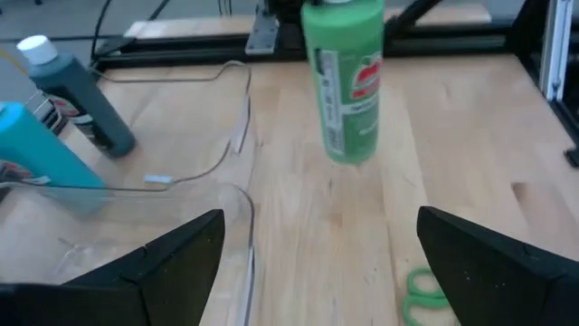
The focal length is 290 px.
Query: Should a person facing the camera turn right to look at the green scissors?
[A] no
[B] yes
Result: A
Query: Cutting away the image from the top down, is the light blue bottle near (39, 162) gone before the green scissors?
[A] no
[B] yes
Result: B
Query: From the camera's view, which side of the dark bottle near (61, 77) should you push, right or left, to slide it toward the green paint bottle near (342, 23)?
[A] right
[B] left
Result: B
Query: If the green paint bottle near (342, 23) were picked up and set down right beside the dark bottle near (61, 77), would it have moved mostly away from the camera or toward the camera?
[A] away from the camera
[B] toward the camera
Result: A
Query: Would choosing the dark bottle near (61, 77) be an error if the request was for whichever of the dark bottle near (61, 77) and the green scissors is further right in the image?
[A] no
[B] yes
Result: B
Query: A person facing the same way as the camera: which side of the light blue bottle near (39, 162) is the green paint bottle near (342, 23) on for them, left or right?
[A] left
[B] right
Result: B
